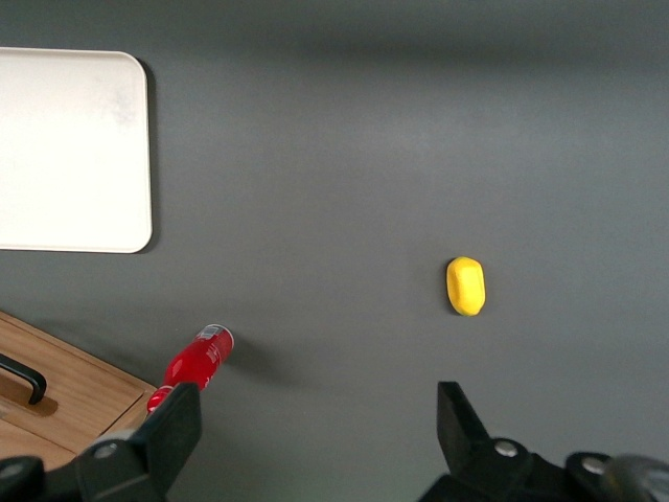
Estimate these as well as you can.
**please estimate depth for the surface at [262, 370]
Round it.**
It's roughly 60 centimetres from the lens.

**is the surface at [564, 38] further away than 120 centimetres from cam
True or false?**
false

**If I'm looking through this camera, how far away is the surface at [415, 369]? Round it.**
It's about 61 centimetres away.

